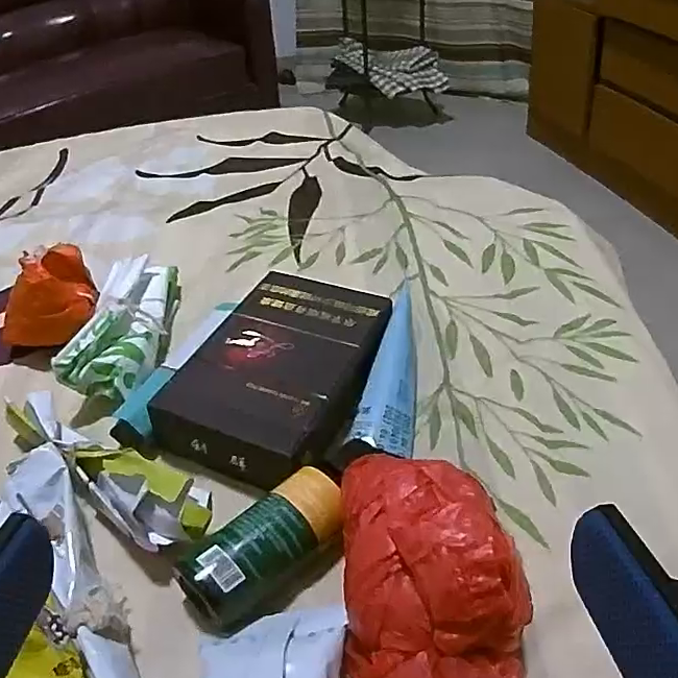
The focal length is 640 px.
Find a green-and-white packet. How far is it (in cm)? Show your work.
Position in the image: (118, 341)
Edge pixels: (95, 311), (165, 356)
Size in the image = sqrt((165 - 95)^2 + (356 - 311)^2) = 83 px
Physical size ≈ 3.3 cm
Depth = focal length * physical size / size in the image = 640 * 3.3 / 83 = 25.4 cm
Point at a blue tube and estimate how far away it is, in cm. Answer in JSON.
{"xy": [389, 372], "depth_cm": 22.5}
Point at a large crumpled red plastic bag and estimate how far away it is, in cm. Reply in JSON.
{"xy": [436, 612], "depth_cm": 12.9}
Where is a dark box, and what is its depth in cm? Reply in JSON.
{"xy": [274, 378], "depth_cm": 21.6}
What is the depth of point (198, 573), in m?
0.16
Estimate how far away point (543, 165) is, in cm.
173.6
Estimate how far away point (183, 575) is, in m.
0.16
